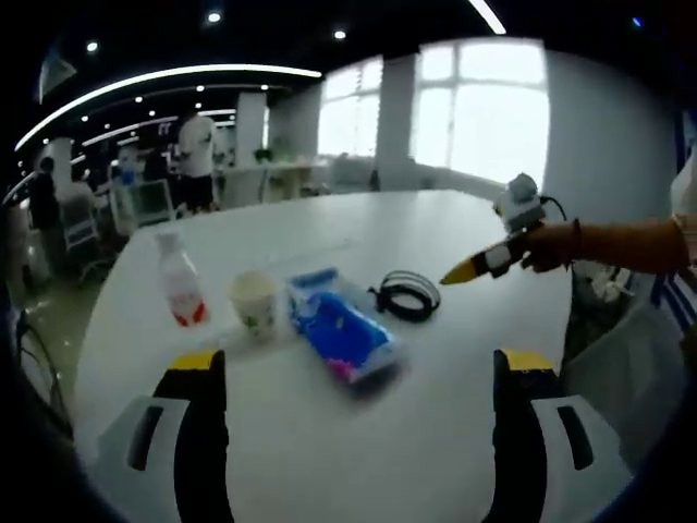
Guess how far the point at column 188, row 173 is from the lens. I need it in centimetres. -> 181.2
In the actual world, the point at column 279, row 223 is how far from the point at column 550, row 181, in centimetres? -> 226.7
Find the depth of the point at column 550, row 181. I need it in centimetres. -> 150.6
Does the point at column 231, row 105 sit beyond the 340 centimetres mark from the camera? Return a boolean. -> True
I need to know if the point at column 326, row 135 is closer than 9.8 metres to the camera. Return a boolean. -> True
